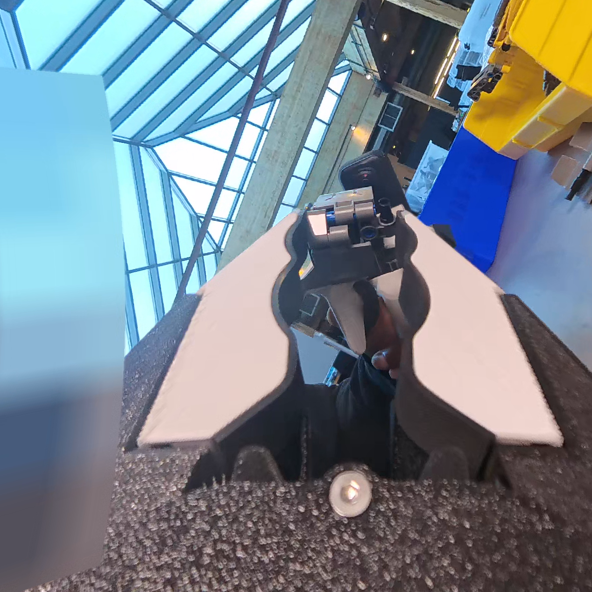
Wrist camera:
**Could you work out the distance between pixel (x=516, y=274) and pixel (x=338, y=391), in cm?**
I'd say 25.3 cm.

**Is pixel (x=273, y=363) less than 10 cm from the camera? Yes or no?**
yes

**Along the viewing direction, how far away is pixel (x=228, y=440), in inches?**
About 2.7 in from the camera.

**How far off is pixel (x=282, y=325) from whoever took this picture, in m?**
It's about 0.087 m away.

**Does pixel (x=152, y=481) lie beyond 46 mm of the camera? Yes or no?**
yes

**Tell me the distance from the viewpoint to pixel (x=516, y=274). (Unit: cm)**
Around 32.2 cm.

